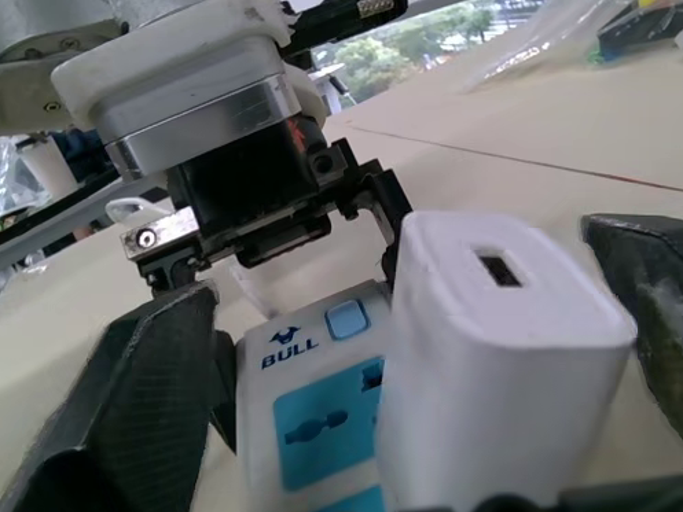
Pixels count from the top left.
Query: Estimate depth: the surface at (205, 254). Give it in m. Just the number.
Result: 0.173
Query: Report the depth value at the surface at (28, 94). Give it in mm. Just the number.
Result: 176
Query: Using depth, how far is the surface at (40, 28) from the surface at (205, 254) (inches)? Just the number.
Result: 3.3
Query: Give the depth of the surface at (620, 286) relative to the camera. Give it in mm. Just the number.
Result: 86
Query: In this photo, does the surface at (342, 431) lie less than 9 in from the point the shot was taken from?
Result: Yes.
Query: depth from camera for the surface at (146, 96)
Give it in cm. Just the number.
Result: 11.0
